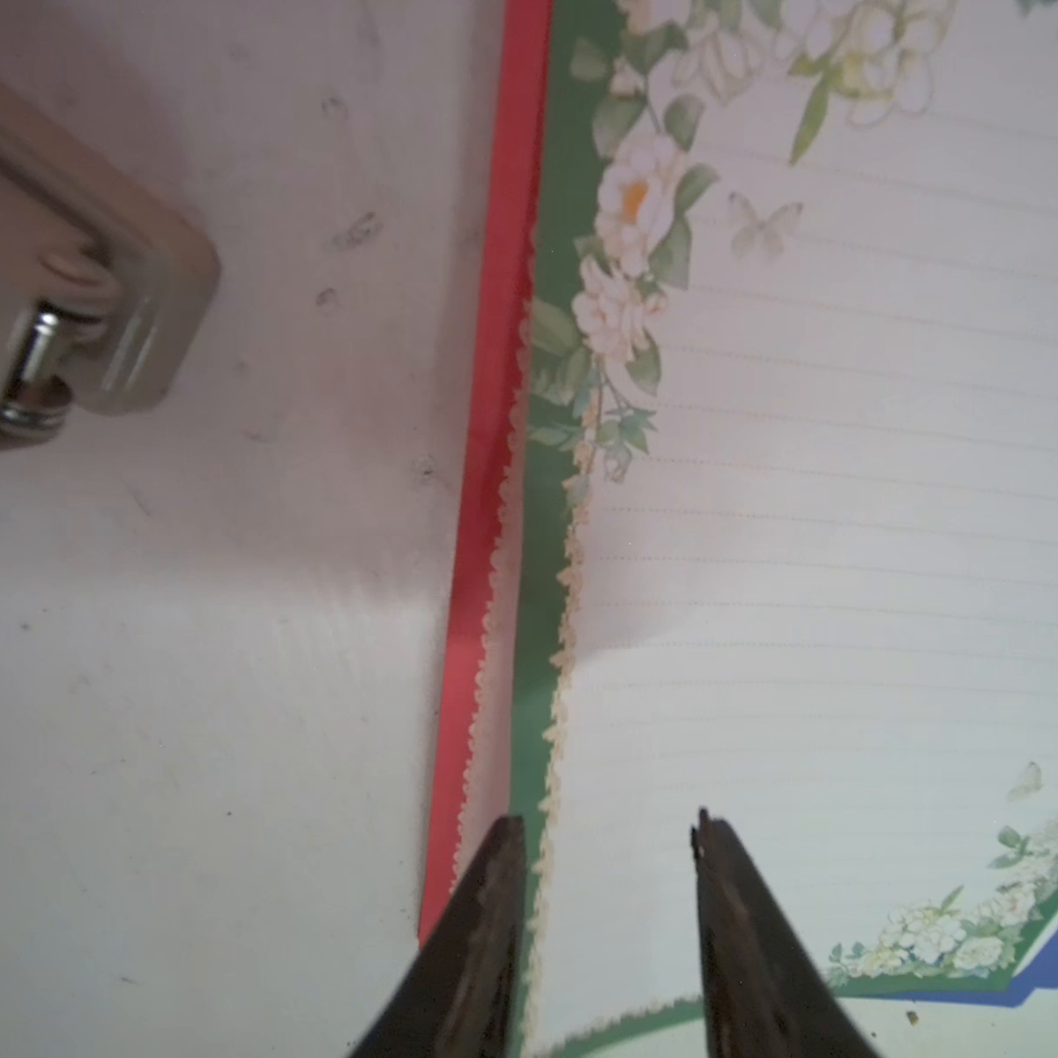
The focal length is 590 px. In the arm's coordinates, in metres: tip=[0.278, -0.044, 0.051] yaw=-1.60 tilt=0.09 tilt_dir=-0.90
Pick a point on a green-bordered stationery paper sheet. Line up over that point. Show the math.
Green-bordered stationery paper sheet: pixel (987, 402)
Going straight down, the gripper lands at: (594, 686)
Gap right in the image ≈ 0.073 m
Gap up in the image ≈ 0.058 m
Image right, in the arm's axes = (cos(yaw), sin(yaw)) = (cos(-1.60), sin(-1.60)) = (-0.029, -1.000)
Image up, in the arm's axes = (-sin(yaw), cos(yaw)) = (1.000, -0.029)
Move = gap right · image right + gap up · image up = 0.073 · (-0.029, -1.000) + 0.058 · (1.000, -0.029) = (0.056, -0.075) m
New position = tip + move = (0.278, -0.044) + (0.056, -0.075) = (0.334, -0.119) m
Length of the move = √(0.056² + (-0.075)²) = 0.094 m
Lined up before the move (within 0.02 m)? 0.094 ≥ 0.02, so no
